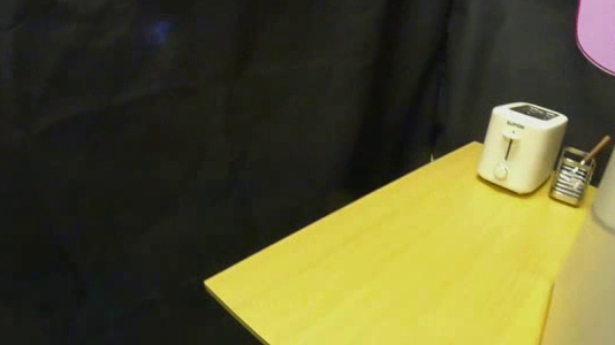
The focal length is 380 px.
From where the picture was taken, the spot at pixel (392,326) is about 342 mm away.
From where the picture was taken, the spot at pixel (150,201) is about 511 mm away.
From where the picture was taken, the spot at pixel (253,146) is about 607 mm away.
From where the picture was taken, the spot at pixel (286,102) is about 620 mm away.
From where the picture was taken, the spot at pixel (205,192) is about 572 mm away.
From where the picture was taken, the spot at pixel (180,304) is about 586 mm away.
